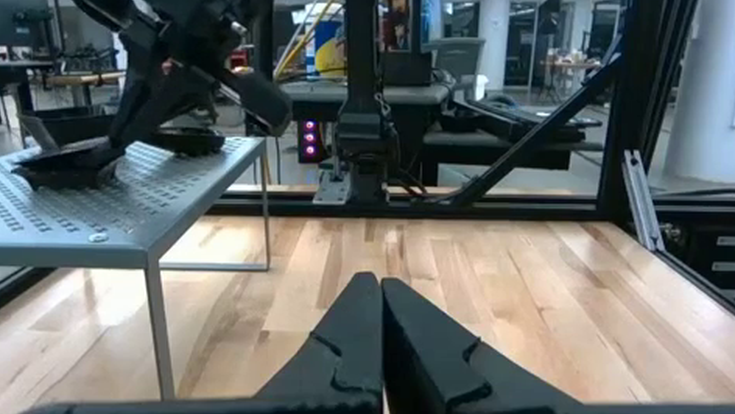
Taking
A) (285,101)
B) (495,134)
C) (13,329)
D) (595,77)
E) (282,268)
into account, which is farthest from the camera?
(495,134)

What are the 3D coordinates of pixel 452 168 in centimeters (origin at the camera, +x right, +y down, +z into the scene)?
(19.9, -9.0, 121.0)

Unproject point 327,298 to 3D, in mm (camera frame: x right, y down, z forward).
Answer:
(-44, 100, 553)

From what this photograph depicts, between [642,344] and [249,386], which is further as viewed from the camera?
[642,344]

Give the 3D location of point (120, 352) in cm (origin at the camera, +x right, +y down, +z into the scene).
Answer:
(-22.2, 13.1, 43.9)

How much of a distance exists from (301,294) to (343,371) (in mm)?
505

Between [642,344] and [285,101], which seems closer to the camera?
[285,101]

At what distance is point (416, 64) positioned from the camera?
3.736 feet

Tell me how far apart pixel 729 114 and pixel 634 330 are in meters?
3.74

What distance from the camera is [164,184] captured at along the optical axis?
1.198ft

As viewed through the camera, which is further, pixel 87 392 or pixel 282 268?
pixel 282 268

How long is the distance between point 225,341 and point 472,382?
440mm

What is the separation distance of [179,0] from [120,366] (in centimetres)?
30.3

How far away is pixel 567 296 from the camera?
0.58 m

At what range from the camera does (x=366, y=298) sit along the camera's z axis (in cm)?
9.3

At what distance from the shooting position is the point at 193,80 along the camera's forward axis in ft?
1.18

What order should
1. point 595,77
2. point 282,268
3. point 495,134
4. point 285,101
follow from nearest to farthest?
point 285,101
point 282,268
point 595,77
point 495,134

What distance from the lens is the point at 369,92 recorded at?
708 mm

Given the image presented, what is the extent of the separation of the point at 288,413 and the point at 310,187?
2.776ft

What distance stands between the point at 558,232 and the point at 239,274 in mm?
471

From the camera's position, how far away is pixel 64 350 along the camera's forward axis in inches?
17.35

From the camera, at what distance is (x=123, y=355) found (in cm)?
43.7

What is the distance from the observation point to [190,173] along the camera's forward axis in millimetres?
397
